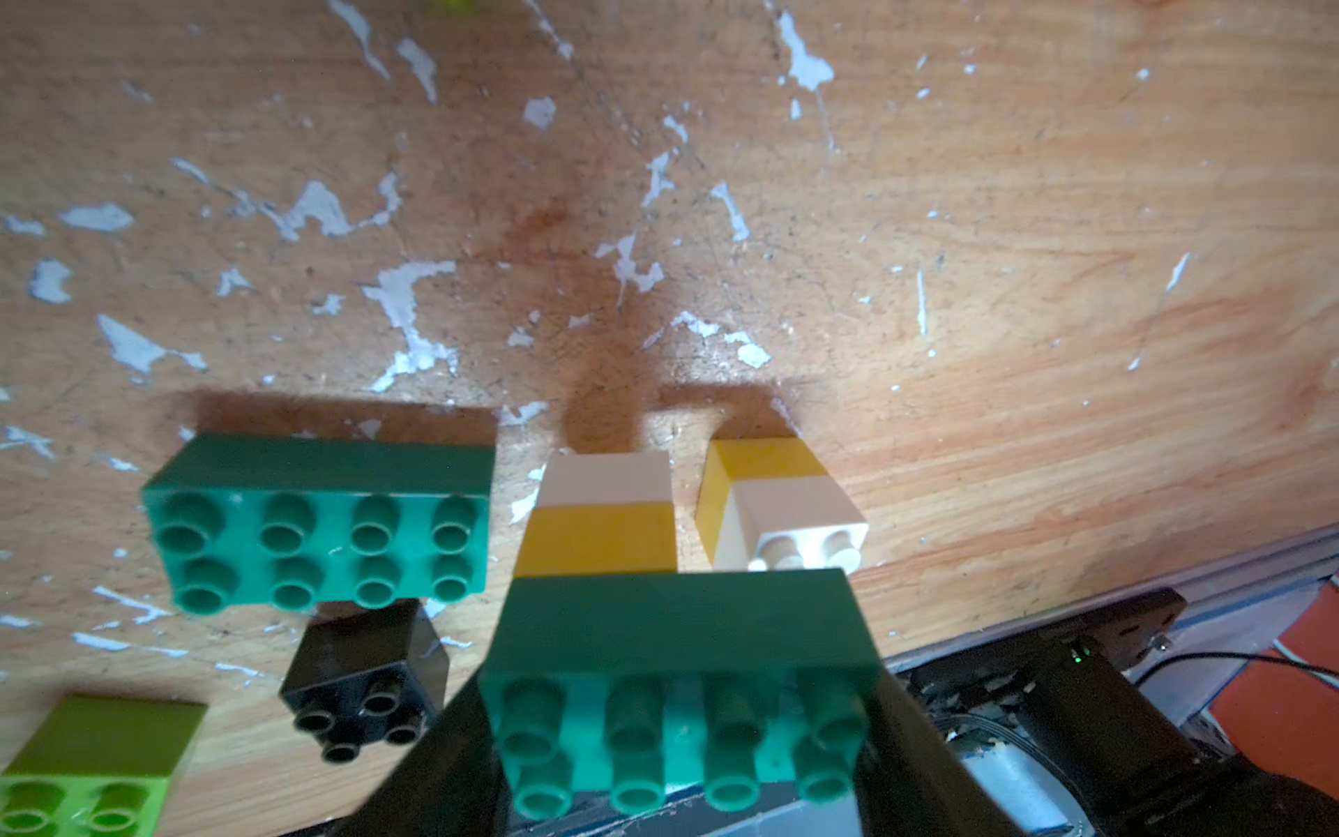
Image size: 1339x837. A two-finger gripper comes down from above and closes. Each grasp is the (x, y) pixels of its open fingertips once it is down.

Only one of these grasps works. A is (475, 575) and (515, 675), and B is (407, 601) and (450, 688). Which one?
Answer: B

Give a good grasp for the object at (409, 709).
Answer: [[275, 686], [474, 637]]

